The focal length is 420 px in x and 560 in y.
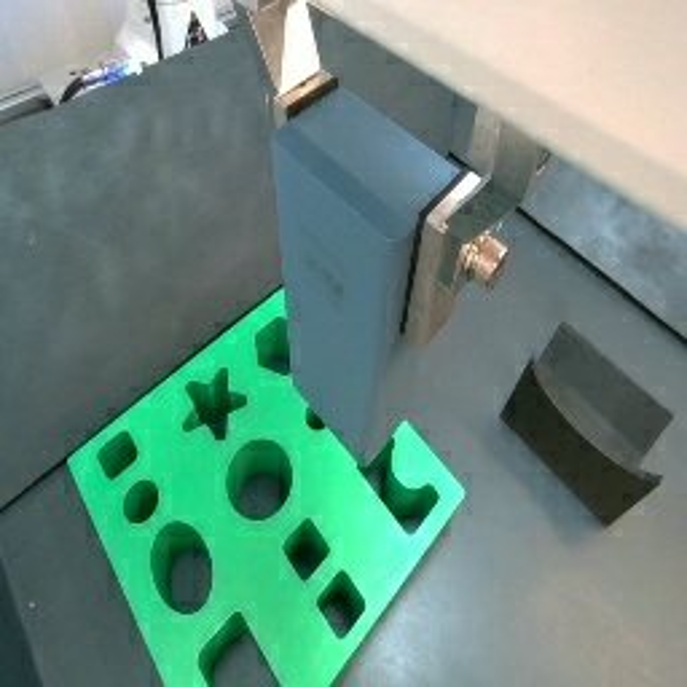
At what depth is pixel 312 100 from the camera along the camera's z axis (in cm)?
13.2

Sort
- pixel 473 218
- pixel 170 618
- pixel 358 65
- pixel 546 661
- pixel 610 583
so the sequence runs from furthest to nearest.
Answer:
pixel 358 65 > pixel 610 583 > pixel 546 661 > pixel 170 618 > pixel 473 218

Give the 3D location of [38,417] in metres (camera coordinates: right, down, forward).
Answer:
(-0.262, 0.047, 0.368)

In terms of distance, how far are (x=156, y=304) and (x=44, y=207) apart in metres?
0.111

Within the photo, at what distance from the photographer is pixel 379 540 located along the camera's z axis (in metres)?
0.316

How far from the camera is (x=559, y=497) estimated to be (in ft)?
1.284

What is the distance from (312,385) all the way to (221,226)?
11.93 inches

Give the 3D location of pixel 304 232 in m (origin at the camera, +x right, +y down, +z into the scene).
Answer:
(-0.010, -0.027, 0.135)

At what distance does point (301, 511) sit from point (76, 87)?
27.25 inches

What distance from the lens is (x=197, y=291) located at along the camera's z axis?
17.37 inches

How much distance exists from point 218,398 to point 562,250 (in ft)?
1.505

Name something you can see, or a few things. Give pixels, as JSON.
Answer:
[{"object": "green board", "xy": [256, 511]}]

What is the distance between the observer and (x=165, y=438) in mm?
345

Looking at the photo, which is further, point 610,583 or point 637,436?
point 637,436

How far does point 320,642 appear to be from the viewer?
283 millimetres

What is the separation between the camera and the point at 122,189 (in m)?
0.377

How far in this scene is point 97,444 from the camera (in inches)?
13.39

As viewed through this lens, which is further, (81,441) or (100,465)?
(81,441)
